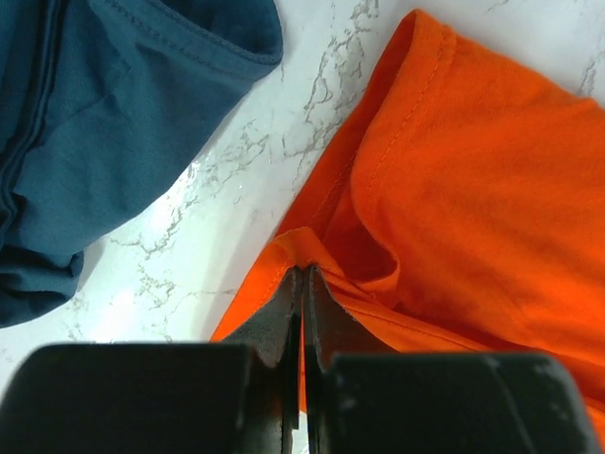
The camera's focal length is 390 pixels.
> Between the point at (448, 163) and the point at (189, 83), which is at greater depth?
Given the point at (448, 163) and the point at (189, 83), the farther one from the lens is the point at (448, 163).
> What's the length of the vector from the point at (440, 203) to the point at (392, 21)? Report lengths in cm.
In the real scene, the point at (440, 203) and the point at (392, 21) are separated by 7.7 cm, point to point.
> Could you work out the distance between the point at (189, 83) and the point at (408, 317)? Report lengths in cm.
As the crow flies, the point at (189, 83) to the point at (408, 317) is 14.0 cm.
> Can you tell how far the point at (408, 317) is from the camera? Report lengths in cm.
The camera's distance to the point at (408, 317) comes out to 18.7 cm.
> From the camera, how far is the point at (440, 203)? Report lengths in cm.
The distance between the lens and the point at (440, 203) is 17.2 cm.
